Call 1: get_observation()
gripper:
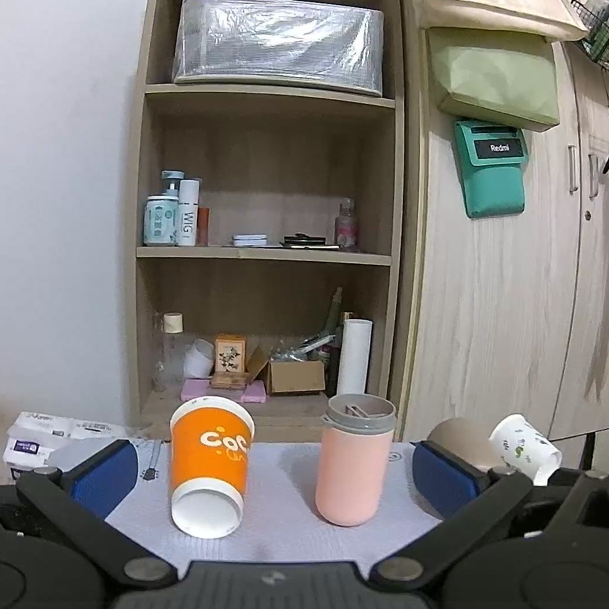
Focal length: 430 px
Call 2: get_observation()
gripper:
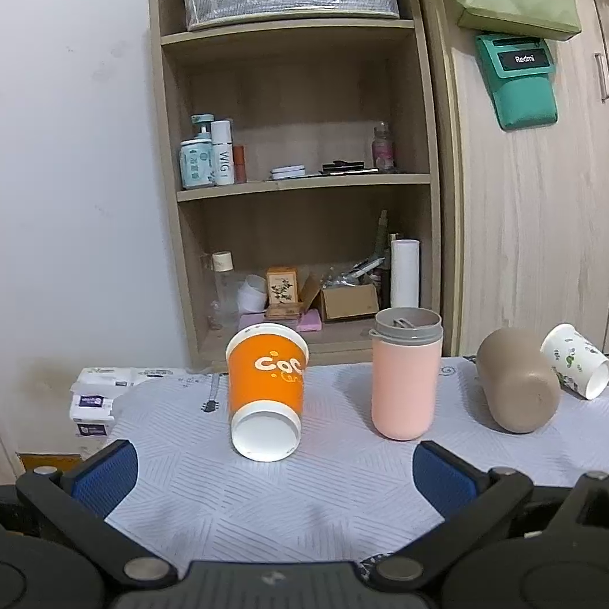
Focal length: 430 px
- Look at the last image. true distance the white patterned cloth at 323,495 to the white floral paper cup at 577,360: 321mm
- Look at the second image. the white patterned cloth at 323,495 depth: 319mm
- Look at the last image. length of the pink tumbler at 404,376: 122mm
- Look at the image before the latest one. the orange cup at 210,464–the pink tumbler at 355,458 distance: 118mm
